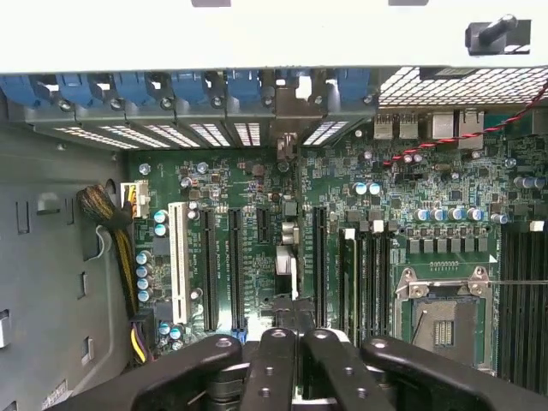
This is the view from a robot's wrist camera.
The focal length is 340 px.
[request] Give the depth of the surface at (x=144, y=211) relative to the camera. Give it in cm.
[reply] 23.2 centimetres
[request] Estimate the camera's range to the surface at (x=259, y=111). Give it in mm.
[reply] 136 millimetres
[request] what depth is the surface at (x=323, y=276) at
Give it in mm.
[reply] 248 millimetres
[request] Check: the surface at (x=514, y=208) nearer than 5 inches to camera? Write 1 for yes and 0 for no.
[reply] 0
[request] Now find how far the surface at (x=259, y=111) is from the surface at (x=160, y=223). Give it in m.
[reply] 0.137 metres
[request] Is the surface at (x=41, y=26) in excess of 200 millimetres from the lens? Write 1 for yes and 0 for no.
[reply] 0
